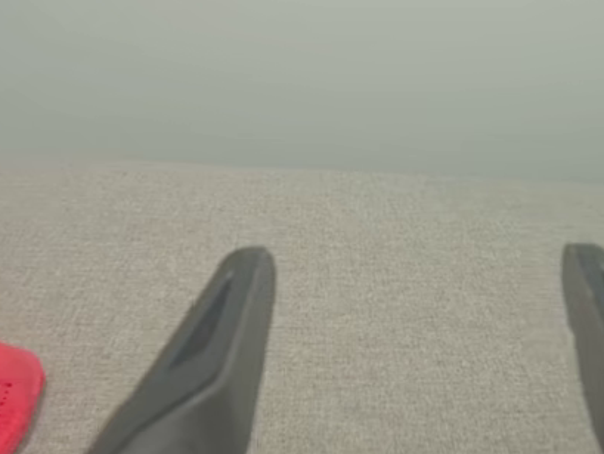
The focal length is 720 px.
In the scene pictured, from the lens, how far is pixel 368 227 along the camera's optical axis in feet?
1.28

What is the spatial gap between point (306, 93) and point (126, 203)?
1.098 feet

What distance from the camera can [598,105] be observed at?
0.72m

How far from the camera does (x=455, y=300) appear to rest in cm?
33.1

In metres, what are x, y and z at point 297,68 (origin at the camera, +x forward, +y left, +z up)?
(0.696, 0.002, 0.150)

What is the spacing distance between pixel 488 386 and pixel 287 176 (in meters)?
0.21

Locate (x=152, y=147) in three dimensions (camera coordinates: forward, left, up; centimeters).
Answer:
(73.6, 14.0, 7.8)

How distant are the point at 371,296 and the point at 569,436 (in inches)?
4.35

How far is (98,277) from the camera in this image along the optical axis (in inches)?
13.56

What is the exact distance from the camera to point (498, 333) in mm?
309

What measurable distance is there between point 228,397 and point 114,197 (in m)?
0.35

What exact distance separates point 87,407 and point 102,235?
120 mm

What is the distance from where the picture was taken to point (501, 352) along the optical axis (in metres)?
0.30

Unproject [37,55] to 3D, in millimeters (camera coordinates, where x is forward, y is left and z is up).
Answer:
(691, 231, 153)

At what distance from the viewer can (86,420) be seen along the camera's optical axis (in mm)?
268

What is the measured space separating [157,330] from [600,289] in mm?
243

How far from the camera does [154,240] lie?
0.37m

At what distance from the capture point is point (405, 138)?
2.407 feet
